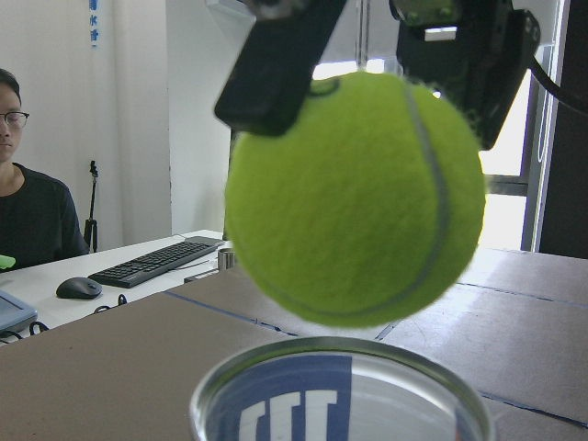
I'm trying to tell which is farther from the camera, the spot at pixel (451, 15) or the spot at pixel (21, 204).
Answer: The spot at pixel (21, 204).
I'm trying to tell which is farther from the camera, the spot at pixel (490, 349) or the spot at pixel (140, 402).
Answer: The spot at pixel (490, 349).
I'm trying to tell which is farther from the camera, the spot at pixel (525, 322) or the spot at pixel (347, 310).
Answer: The spot at pixel (525, 322).
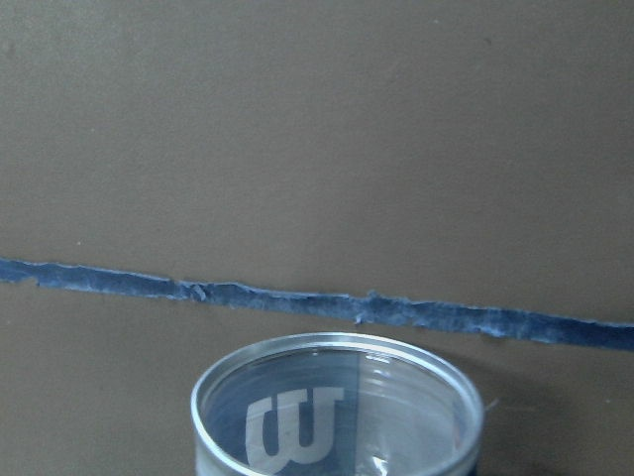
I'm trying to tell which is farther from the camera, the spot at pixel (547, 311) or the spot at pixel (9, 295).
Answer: The spot at pixel (9, 295).
